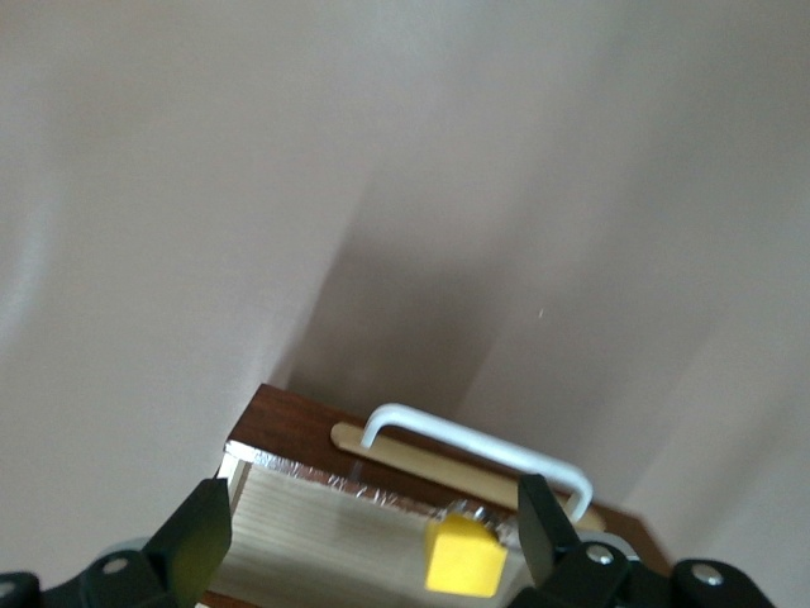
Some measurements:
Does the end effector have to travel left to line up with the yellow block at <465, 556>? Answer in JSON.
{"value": false}

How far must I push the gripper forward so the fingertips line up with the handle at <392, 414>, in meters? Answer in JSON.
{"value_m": 0.16}

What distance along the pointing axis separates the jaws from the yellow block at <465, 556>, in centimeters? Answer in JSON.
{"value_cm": 15}

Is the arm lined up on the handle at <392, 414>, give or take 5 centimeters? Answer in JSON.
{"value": true}

